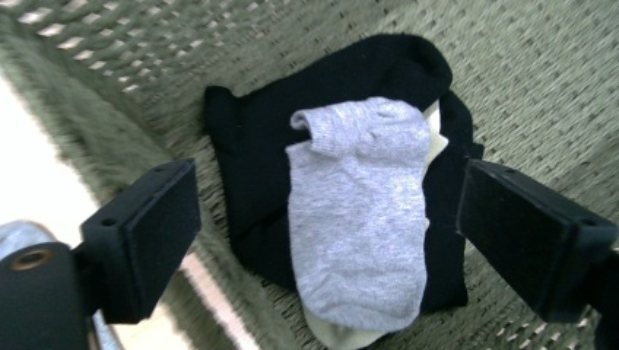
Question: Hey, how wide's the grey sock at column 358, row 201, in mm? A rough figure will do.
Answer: 76 mm

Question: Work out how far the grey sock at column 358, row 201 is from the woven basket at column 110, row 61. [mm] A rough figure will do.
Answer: 150 mm

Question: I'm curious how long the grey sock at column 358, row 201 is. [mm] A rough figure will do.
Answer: 118 mm

